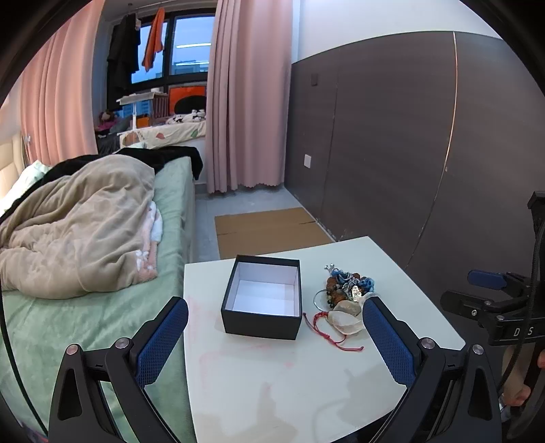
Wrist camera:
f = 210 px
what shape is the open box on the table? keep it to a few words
rectangular, nearly square
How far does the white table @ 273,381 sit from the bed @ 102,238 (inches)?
16.7 in
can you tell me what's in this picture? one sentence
a gripper camera looks over a white table holding an open black box and a small pile of jewellery-like items, with a bed on the left, pink curtains by a window and a dark panelled wall on the right.
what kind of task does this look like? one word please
tidying
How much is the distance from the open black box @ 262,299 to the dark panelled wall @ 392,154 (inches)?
30.8 in
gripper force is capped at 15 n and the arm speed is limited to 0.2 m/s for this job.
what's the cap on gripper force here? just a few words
15 n
